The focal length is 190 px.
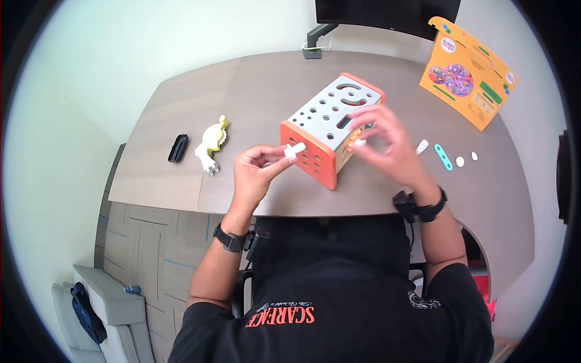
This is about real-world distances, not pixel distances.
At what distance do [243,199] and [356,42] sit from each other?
3.189 ft

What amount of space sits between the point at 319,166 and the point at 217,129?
350 mm

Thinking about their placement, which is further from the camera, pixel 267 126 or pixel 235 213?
pixel 267 126

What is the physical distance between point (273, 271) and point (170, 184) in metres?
0.435

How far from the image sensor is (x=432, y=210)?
24.1 cm

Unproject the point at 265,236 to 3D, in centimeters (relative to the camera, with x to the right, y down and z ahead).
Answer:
(-4.2, 11.5, 34.9)

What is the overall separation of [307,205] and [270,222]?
124 millimetres

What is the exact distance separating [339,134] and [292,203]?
0.213 meters

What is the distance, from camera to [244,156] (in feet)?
1.045

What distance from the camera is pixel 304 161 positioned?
0.446 metres

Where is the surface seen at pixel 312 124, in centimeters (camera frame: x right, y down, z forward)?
(5.1, -10.8, 37.0)

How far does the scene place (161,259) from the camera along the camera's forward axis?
113.0 cm

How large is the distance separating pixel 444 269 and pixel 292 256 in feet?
1.203

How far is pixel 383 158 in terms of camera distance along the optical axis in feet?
0.792

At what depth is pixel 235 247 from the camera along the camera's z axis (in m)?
0.318

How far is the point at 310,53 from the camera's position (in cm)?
72.7

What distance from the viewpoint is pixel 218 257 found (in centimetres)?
31.3

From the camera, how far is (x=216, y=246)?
0.317 m

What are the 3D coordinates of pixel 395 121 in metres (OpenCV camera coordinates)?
(0.157, -0.082, 0.230)
